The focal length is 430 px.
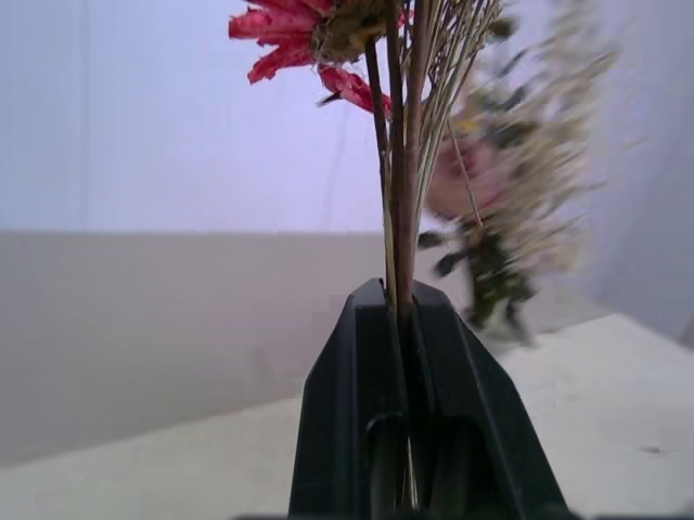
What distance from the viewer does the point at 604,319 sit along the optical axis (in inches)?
31.44

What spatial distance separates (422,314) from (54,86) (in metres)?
0.58

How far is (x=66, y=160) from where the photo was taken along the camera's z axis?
1.716ft

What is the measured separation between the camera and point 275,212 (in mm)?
720

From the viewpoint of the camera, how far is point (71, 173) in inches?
20.92

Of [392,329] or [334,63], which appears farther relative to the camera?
[334,63]

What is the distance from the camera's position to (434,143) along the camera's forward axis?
8.4 cm

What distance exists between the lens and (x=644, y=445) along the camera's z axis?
43.9cm

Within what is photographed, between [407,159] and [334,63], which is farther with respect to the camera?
[334,63]

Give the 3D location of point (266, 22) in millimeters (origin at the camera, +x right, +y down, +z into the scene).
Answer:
(-20, -61, 106)

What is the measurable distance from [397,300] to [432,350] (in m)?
0.01

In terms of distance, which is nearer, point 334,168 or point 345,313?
point 345,313

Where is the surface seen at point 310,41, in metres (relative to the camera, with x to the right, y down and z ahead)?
(-0.009, -0.055, 0.105)

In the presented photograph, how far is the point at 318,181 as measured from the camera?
739mm

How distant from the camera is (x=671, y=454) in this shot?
43.6 centimetres

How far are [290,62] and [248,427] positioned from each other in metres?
0.30

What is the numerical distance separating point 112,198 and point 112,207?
1.2cm

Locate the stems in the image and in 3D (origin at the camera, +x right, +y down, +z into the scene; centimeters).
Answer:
(400, 217), at (1.0, -0.9, 7.8)
